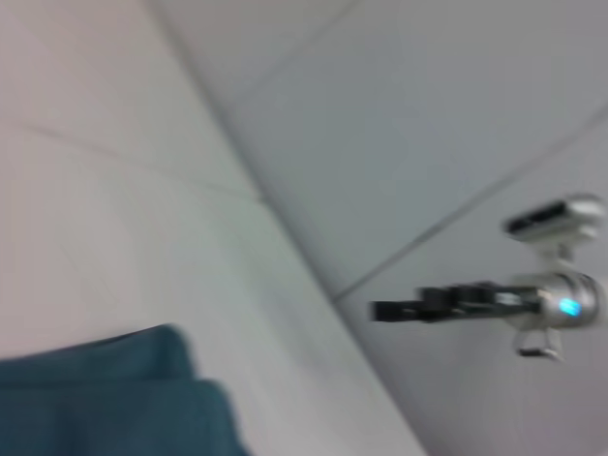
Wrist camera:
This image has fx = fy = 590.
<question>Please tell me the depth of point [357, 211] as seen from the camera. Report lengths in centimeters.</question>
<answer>The depth is 93.3 cm.</answer>
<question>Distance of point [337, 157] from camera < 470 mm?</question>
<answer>No.</answer>
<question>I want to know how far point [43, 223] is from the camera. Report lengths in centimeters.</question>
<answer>Roughly 42.3 cm.</answer>
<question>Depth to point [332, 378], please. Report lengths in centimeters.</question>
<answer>About 70.6 cm.</answer>
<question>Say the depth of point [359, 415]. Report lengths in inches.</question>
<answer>27.7 in, roughly.</answer>
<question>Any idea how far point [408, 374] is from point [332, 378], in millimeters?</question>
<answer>Looks like 226 mm.</answer>
